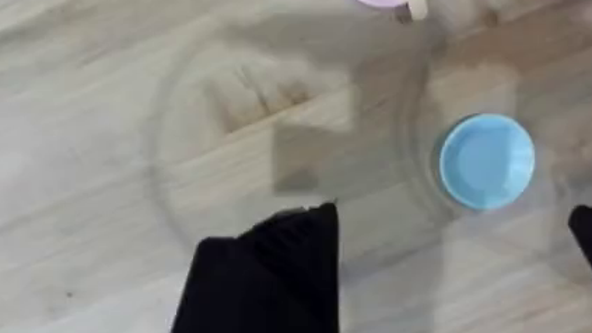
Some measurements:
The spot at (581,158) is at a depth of 0.413m.
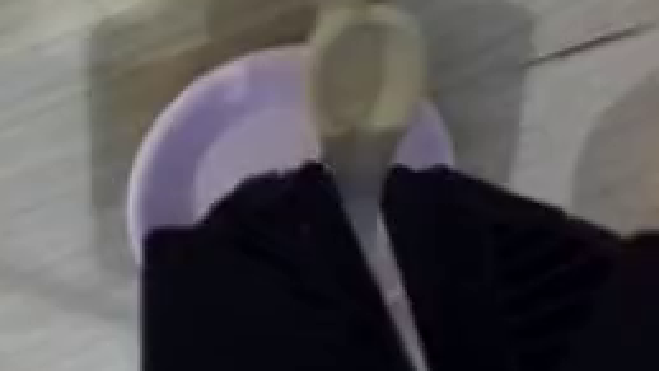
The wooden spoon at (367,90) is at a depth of 0.202m.
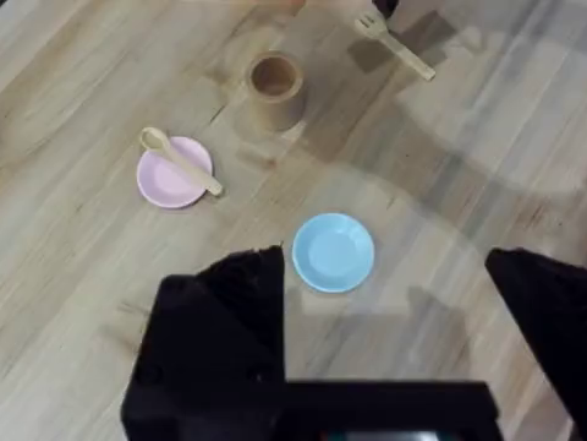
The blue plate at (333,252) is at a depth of 0.438m.
